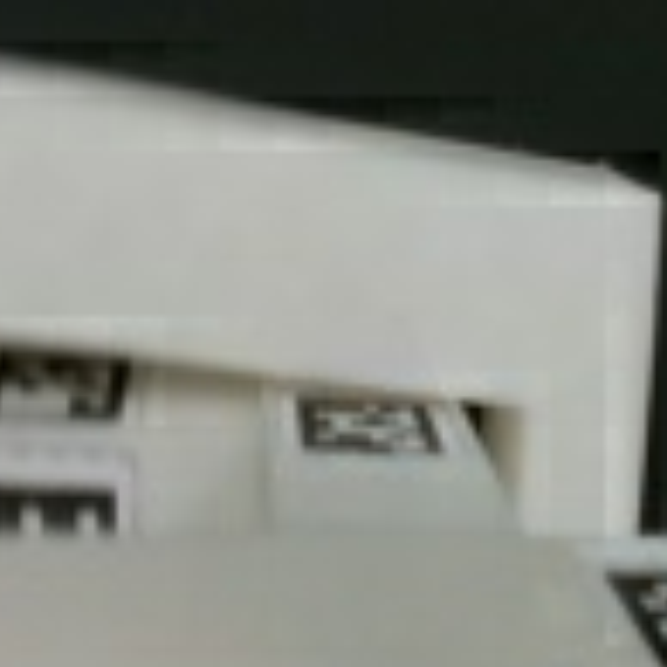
Q: point (x=422, y=498) or point (x=374, y=663) nearer to camera
A: Point (x=374, y=663).
Q: quick q: point (x=388, y=326) under 8 centimeters from the cam? Reply YES or NO.
A: NO.
Q: If you measured straight from point (x=656, y=51) to point (x=601, y=622) with a ruler, what would you get?
A: Approximately 10 centimeters.
Q: From the camera, how far is point (x=319, y=498)?
A: Approximately 15 centimeters.
Q: Point (x=601, y=622) is it farther from camera than point (x=656, y=51)? Reply YES or NO.
A: NO.
